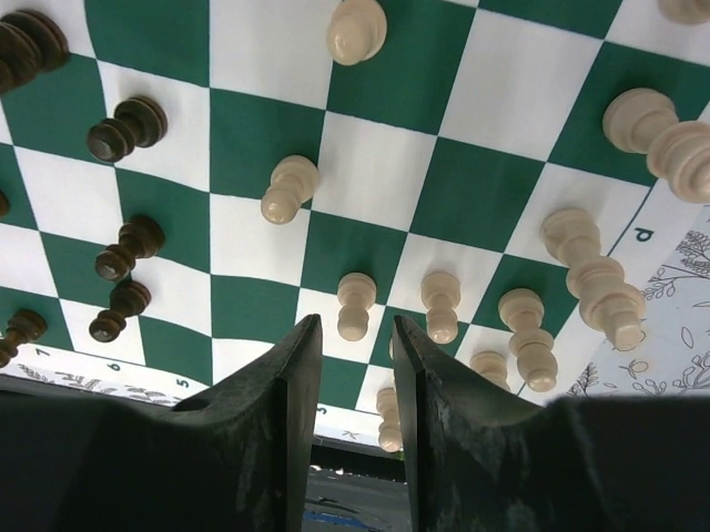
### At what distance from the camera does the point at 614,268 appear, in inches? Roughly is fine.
5 in

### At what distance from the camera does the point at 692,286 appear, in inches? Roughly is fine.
7 in

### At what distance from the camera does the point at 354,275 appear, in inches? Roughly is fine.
7 in

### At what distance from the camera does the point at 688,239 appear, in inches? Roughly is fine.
6 in

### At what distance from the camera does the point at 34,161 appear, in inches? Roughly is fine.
6 in

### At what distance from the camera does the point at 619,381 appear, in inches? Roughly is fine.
8 in

